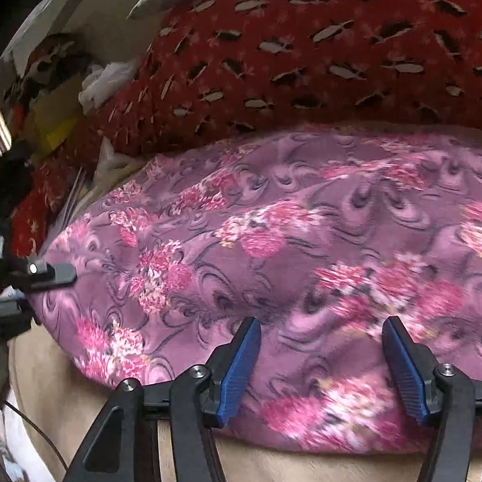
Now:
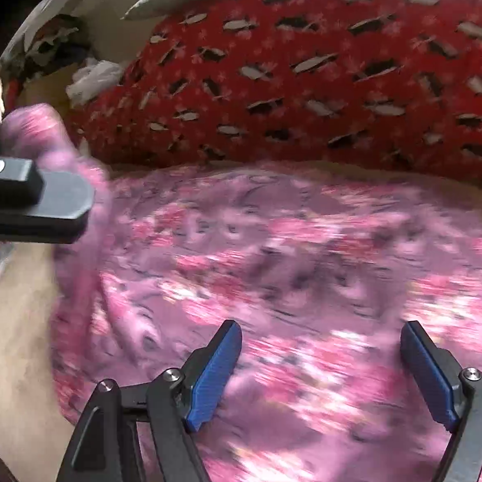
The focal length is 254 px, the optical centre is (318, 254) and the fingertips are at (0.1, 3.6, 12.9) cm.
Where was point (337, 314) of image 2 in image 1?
[396, 236]
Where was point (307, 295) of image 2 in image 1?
[366, 214]
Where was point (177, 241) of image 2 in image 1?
[230, 201]
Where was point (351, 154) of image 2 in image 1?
[379, 112]
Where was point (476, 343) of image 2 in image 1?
out of view
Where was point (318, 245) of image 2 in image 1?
[372, 172]
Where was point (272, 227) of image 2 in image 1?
[324, 174]
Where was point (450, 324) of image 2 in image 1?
out of view
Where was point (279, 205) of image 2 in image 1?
[325, 157]
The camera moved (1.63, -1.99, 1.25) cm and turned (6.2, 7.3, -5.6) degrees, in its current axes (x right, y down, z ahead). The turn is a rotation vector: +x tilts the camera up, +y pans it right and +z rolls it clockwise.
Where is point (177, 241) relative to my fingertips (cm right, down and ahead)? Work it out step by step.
In image 1: (230, 201)
Lens distortion: too large to triangulate
Depth by eye ~ 16.4 cm
Right of the camera ~ -10.3 cm
Down from the camera ~ -0.9 cm
From the fingertips = (right, down, depth) - fingertips = (-10.3, -0.9, 16.4) - (0.1, 3.6, 12.9) = (-10.4, -4.5, 3.5) cm
Is that point where the fingertips would close? no
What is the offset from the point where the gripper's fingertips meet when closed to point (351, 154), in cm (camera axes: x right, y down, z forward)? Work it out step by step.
In image 1: (379, 112)
Lens distortion: too large to triangulate
Depth by eye ~ 32.7 cm
Right of the camera ~ 4.5 cm
Down from the camera ~ -13.7 cm
From the fingertips = (right, down, depth) - fingertips = (4.5, -13.7, 32.7) - (0.1, 3.6, 12.9) = (4.4, -17.3, 19.8) cm
Is that point where the fingertips would close? no
